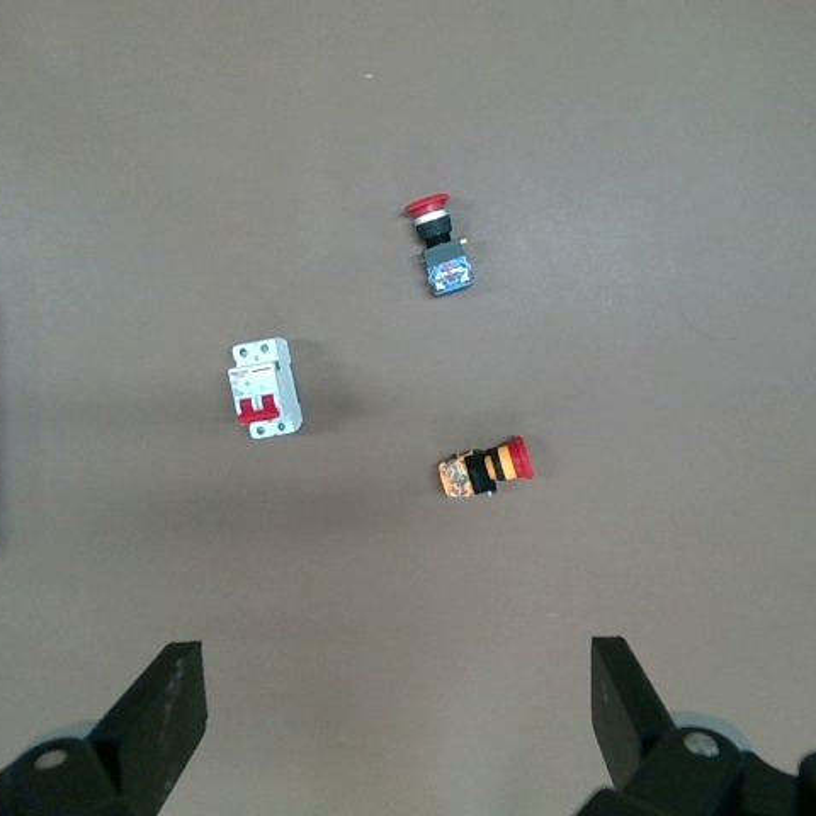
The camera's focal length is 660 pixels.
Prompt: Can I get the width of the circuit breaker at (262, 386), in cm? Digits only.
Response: 5.4

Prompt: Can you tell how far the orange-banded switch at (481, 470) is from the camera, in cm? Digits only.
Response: 55.6

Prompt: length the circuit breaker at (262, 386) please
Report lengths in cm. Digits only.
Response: 7.6

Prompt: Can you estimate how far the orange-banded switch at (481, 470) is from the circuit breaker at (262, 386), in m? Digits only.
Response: 0.192

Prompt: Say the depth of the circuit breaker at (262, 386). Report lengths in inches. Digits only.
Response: 19.9

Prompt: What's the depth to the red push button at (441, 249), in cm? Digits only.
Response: 52.7

